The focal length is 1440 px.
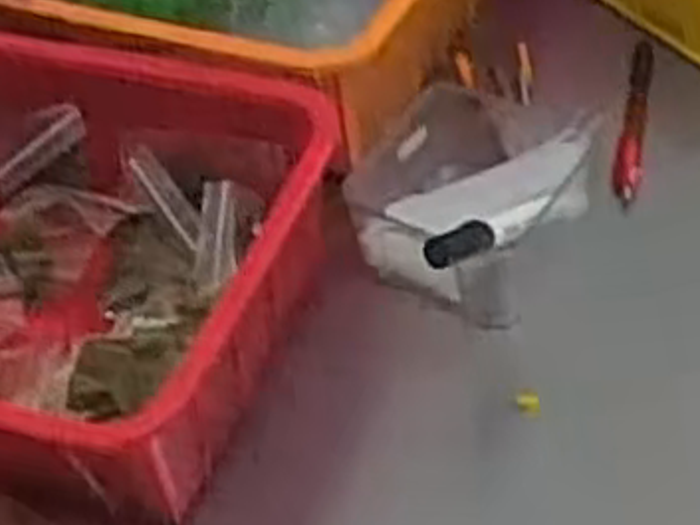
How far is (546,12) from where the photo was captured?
39.11 inches

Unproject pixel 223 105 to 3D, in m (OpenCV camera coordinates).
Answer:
(-0.065, -0.081, 0.744)

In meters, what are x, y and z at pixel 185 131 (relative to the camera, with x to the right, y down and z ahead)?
(-0.086, -0.069, 0.755)

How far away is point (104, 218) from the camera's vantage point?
772 mm

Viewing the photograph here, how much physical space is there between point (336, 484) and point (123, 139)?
216 millimetres

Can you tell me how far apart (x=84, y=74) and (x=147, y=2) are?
0.112 m

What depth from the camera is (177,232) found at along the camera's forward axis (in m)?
0.761

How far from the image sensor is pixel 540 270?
0.744 metres

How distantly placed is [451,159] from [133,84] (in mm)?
174

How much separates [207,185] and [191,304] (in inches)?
2.51

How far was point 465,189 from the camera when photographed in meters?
0.768

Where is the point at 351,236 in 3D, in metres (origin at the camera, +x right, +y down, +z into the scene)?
(0.001, -0.013, 0.733)

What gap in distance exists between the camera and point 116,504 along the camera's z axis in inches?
25.88

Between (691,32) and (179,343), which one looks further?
(691,32)

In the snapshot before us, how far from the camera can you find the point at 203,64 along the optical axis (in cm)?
74.6

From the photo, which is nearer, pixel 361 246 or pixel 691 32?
pixel 361 246

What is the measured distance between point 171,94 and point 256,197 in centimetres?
7.1

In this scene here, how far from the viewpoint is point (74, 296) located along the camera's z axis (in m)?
0.765

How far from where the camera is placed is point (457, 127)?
771 millimetres

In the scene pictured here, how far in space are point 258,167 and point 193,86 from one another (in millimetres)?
55
